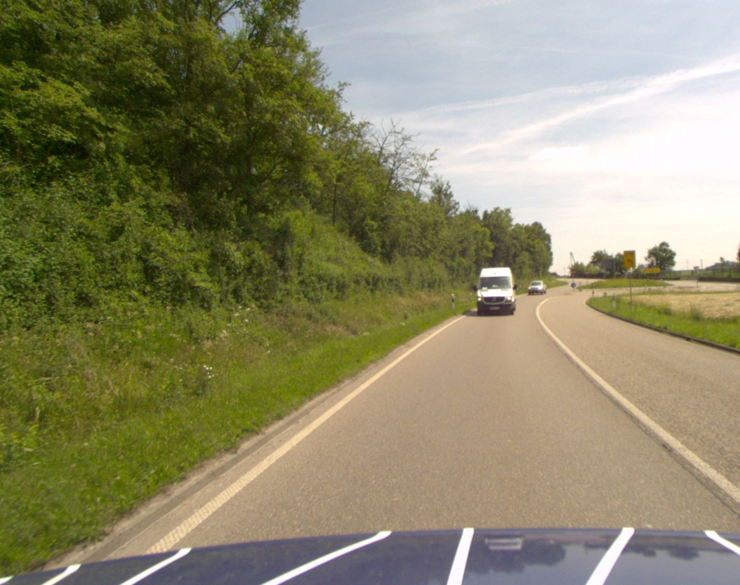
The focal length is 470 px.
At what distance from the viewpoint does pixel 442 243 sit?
40707 millimetres

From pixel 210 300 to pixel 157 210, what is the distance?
221cm

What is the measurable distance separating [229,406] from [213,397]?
1.87 meters

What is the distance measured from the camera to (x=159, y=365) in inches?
349

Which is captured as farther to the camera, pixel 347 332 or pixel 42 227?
pixel 347 332

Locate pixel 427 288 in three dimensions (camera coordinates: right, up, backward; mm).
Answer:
(4528, 320, -34603)

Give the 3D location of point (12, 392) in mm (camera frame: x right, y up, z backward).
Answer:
(-3795, -1108, -6177)

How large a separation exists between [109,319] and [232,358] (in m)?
2.20

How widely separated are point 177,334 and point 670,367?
32.0 feet

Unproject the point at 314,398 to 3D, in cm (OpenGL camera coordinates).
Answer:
(-69, -150, -702)

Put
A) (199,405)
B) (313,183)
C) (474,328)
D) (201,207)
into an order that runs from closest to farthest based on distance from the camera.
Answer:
(199,405)
(201,207)
(313,183)
(474,328)

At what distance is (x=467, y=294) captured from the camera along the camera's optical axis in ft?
147

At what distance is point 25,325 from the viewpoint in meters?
7.93

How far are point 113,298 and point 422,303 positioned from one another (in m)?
17.7

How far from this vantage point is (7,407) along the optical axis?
621 cm

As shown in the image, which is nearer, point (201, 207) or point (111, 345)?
point (111, 345)

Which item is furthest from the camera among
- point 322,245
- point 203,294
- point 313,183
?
point 322,245

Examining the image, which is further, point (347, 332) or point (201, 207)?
point (347, 332)

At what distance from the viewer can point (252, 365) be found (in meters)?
10.6

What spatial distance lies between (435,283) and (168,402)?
97.9ft

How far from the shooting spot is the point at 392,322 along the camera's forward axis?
2002cm

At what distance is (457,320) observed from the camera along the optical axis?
880 inches

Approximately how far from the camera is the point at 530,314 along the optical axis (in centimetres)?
2507
